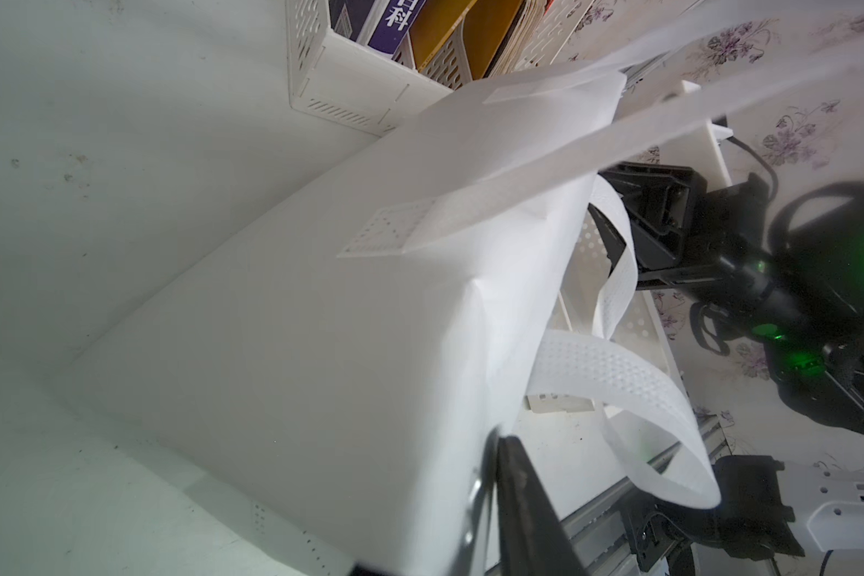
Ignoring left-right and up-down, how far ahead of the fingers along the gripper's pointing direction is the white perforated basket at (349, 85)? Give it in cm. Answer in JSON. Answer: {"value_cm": 29.7}
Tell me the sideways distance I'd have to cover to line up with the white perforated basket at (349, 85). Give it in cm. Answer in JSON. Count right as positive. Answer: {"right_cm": -10.7}
